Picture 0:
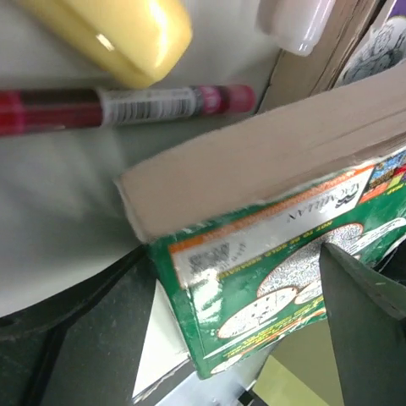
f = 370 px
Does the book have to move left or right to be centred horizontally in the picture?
Left.

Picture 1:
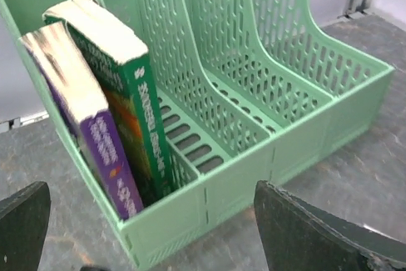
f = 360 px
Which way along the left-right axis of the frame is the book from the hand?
Left.

